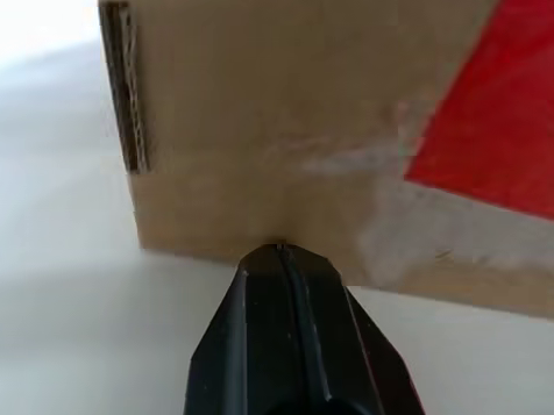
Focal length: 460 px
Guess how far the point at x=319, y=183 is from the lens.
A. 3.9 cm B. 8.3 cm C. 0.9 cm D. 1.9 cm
B.
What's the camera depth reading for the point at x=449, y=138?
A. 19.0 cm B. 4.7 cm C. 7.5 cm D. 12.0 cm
C.
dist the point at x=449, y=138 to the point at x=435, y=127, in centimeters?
0.3 cm.
